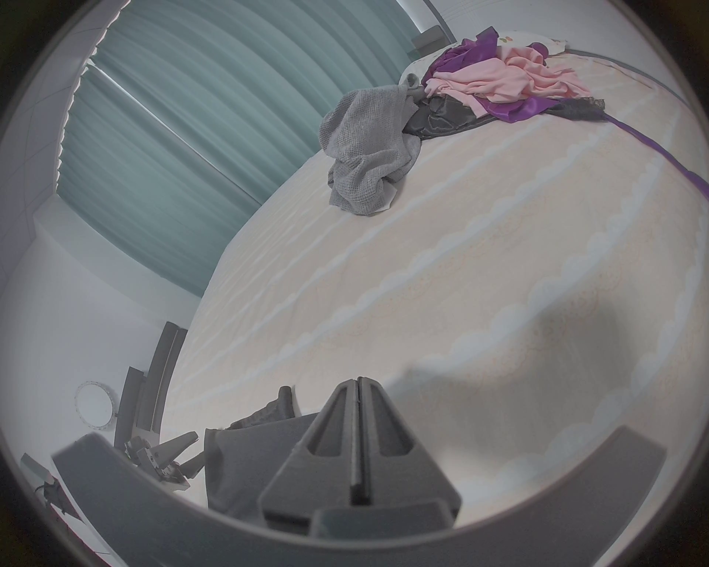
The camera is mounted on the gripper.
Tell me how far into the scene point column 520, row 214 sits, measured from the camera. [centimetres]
11.5 cm.
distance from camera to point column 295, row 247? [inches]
13.2 in.
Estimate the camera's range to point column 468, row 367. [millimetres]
97 mm.
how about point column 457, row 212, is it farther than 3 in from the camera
Yes.
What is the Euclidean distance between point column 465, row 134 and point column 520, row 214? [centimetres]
18.7 cm.
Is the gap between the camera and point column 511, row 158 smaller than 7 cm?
No.
